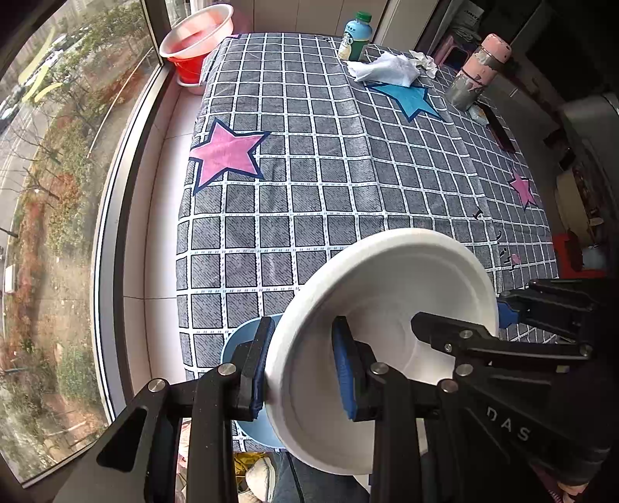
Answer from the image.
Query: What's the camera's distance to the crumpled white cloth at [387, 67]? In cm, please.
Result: Roughly 31.7 centimetres.
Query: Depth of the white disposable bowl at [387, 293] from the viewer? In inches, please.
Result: Roughly 5.0 inches.
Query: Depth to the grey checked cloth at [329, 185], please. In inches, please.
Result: Roughly 11.2 inches.
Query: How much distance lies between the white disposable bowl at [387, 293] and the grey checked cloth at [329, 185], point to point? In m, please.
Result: Roughly 0.195 metres.
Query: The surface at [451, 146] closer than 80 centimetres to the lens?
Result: Yes.
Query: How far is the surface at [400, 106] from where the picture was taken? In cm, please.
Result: Roughly 33.9 centimetres.
